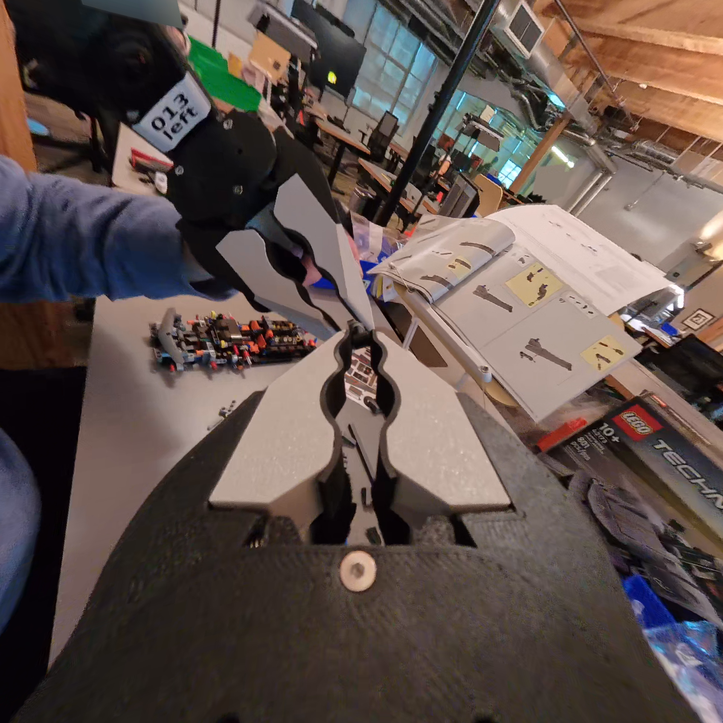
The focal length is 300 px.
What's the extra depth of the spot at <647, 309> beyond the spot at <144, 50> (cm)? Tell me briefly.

Roughly 277.0 cm.

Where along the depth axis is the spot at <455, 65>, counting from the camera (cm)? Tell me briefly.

It's 98.7 cm away.

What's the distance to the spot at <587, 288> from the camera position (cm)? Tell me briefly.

The spot at <587, 288> sits about 49.3 cm away.

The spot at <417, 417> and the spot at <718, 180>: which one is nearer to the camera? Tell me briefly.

The spot at <417, 417> is nearer.

